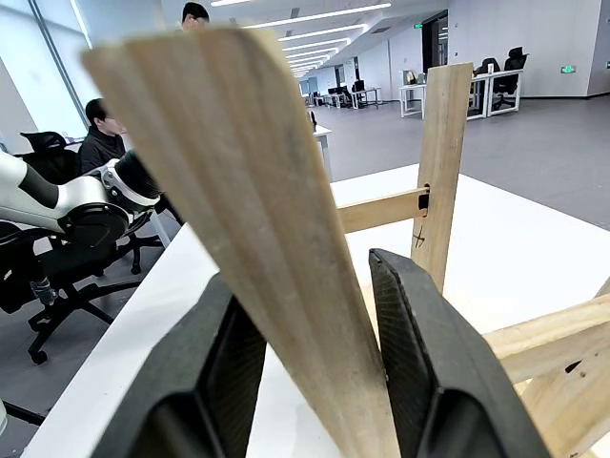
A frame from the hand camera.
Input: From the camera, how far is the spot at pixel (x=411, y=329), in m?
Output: Somewhere near 0.060 m.
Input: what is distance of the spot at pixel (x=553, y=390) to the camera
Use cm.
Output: I'd estimate 14.5 cm.
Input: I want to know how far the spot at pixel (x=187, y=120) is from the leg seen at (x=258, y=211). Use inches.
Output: Somewhere around 0.8 in.
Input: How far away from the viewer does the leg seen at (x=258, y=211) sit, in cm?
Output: 5.6 cm from the camera.
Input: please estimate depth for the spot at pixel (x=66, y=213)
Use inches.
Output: Maybe 12.7 in.
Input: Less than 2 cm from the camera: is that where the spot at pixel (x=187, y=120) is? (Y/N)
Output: N.
